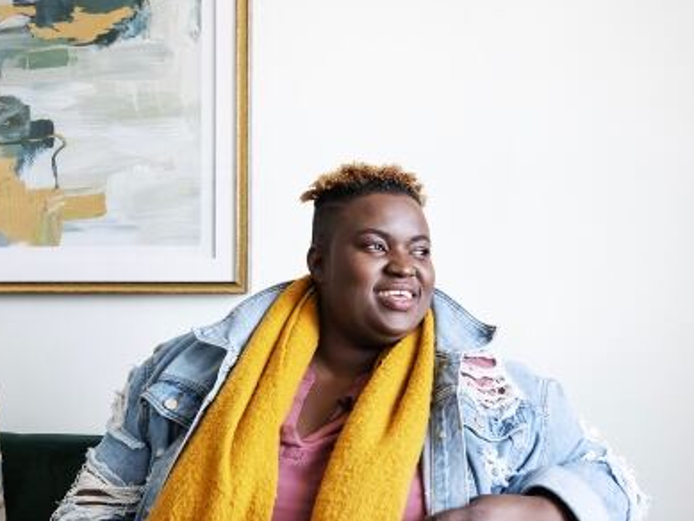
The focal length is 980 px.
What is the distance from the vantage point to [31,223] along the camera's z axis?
6.77ft

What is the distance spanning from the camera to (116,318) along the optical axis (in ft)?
6.80

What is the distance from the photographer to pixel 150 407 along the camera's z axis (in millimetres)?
1391

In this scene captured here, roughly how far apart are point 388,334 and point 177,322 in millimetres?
777

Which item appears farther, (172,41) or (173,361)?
(172,41)

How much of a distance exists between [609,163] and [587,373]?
0.42 metres

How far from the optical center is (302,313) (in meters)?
1.48

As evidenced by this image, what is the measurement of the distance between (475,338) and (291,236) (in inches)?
26.8

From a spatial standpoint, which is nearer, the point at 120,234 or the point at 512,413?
the point at 512,413

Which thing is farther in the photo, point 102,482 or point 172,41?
point 172,41

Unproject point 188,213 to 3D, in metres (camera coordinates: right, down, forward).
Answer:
(-0.34, -0.10, 2.05)

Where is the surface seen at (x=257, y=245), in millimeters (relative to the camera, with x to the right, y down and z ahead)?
(-190, -32, 2067)

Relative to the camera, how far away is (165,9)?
2.08m

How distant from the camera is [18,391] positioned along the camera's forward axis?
2.08 m

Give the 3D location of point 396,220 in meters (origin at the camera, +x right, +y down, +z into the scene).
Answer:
(0.07, -0.06, 1.43)

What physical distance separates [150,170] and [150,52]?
0.25 m

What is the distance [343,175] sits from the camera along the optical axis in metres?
1.49

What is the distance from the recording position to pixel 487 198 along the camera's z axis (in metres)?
2.05

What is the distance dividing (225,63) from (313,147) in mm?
256

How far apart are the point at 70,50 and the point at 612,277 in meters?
1.23

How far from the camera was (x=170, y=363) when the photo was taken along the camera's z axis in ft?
4.68
